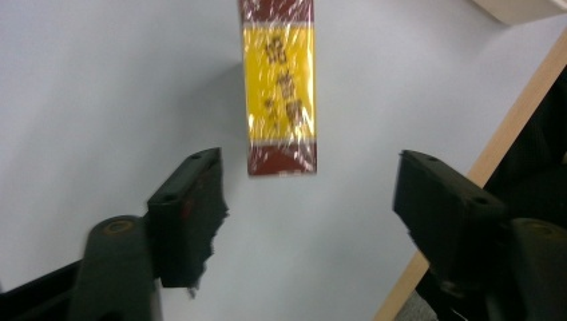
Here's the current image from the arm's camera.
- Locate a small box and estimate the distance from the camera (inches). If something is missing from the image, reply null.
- (280, 87), 3.7 inches
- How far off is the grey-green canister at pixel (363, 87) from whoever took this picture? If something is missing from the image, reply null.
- null
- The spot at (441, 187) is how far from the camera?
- 3.0 inches
